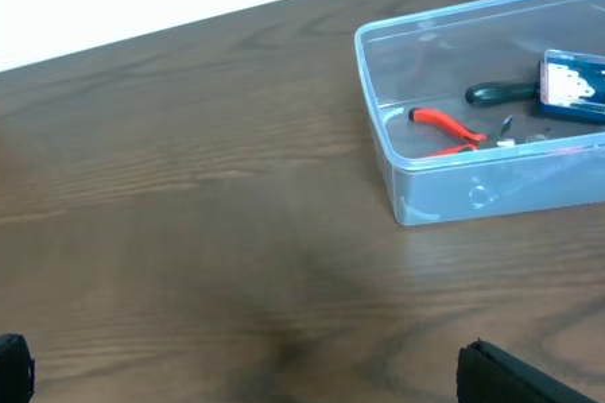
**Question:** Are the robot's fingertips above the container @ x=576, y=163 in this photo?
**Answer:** No.

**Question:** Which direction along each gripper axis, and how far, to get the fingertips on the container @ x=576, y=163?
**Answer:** 24.2 cm right, 3.9 cm down and 22.9 cm forward.

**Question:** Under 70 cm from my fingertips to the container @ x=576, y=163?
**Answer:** Yes.

